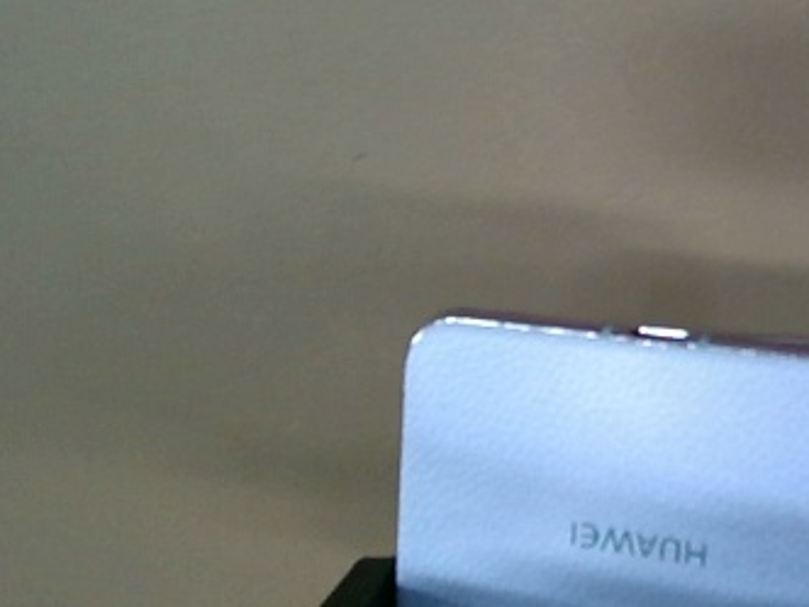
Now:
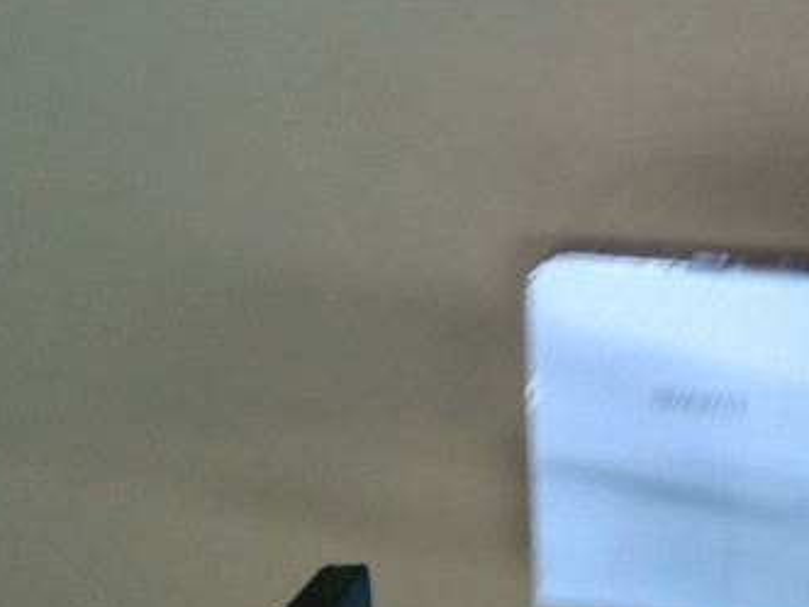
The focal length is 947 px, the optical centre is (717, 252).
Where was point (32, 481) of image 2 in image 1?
[265, 450]
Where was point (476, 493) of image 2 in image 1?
hidden
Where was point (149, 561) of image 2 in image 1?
[385, 529]
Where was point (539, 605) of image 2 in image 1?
hidden
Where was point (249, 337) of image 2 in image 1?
[500, 296]
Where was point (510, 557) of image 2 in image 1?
hidden
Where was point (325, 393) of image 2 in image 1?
hidden
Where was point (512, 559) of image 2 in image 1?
hidden
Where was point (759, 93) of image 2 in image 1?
out of view
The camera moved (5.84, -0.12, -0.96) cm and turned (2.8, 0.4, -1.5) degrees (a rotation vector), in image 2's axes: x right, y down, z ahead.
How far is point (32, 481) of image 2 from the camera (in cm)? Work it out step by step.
In image 1: (265, 450)
Lens distortion: too large to triangulate
Estimated depth ≈ 23.2 cm
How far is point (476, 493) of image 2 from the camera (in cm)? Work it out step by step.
In image 1: hidden, so can't triangulate
Estimated depth ≈ 22.5 cm
